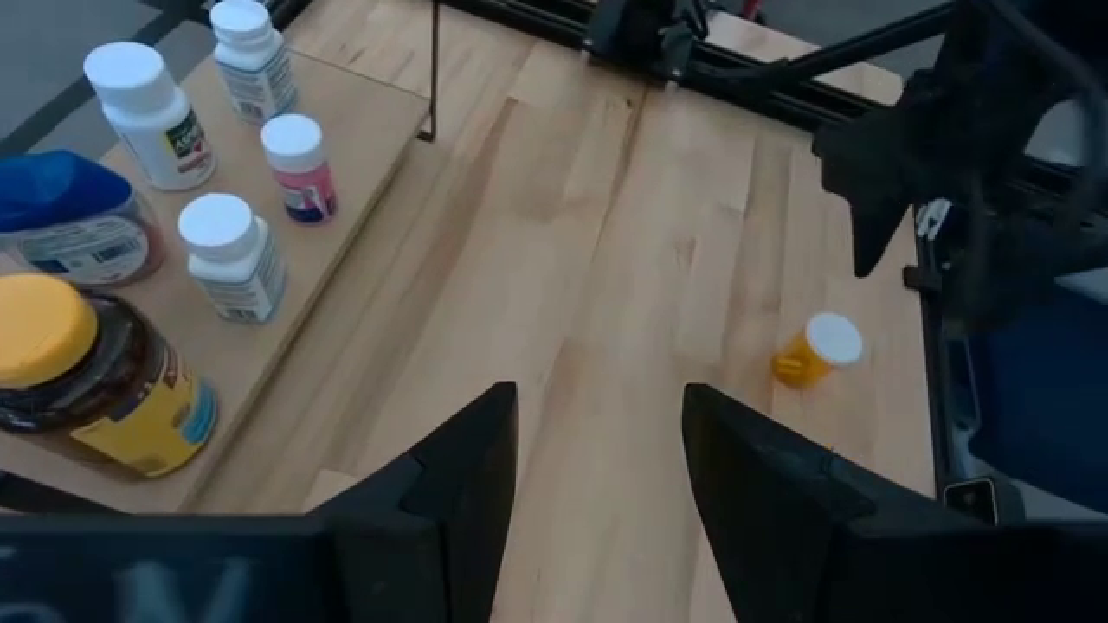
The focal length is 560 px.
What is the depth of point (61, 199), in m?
0.310
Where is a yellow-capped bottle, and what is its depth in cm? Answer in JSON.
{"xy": [101, 391], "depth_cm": 24.7}
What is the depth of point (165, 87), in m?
0.368
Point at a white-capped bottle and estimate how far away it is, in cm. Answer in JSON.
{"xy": [251, 54], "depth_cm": 42.1}
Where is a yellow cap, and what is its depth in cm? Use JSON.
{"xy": [47, 319], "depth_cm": 22.8}
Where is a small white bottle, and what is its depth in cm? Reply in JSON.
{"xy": [144, 101], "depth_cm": 36.1}
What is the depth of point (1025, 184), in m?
0.682
